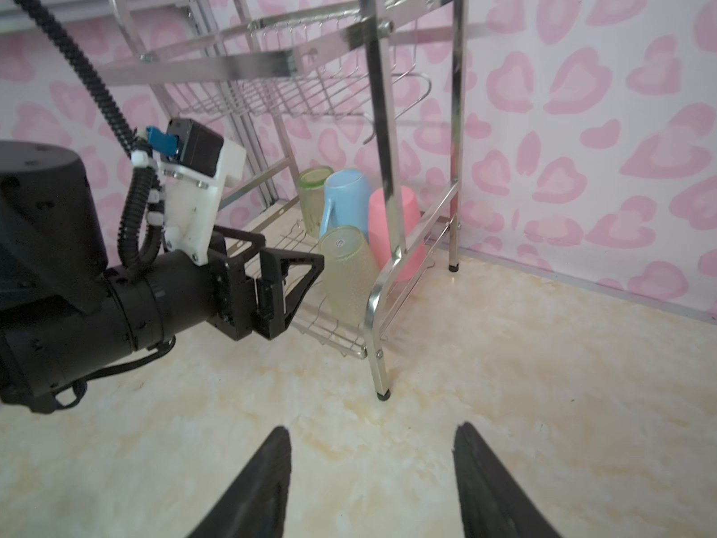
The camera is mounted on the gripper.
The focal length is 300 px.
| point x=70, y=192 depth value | 6.0in |
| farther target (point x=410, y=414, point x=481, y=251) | Point x=481, y=251 |
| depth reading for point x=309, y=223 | 20.4in |
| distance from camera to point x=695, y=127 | 11.5in |
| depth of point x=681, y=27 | 10.5in |
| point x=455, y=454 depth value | 3.5in |
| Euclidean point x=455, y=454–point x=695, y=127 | 16.5in |
